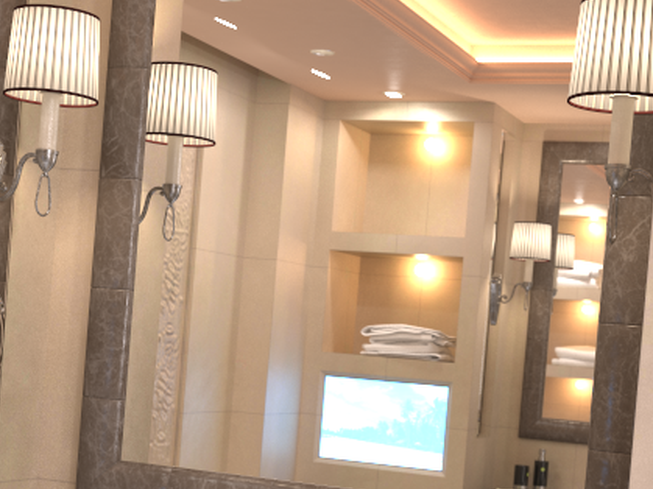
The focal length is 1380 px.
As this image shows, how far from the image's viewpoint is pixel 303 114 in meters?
2.65

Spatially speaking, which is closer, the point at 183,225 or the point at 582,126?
the point at 582,126

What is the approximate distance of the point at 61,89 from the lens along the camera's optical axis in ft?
8.22

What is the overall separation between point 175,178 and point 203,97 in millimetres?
167

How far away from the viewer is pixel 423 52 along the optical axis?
257 cm

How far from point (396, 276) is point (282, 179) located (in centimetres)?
30

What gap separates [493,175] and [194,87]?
2.09 ft

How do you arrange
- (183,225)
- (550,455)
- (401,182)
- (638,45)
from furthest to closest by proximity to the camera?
(183,225) → (401,182) → (550,455) → (638,45)

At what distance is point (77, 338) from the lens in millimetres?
2819

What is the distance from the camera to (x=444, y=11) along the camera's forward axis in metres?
2.56

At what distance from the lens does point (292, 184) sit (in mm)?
2645

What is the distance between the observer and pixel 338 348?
2.58m

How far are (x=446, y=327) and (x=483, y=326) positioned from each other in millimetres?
70

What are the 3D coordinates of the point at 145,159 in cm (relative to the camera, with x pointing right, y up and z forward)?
(-36, 17, 277)

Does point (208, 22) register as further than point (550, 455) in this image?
Yes

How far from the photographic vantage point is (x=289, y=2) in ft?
8.80

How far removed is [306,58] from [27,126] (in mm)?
573

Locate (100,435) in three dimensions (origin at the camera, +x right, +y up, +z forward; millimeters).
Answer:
(-451, -380, 2732)

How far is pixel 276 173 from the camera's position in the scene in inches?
105

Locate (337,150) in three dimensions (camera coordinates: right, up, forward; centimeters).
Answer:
(2, 17, 262)

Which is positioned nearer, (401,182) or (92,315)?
(401,182)

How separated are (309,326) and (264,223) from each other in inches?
8.6

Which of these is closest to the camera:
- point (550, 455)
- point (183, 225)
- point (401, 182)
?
point (550, 455)
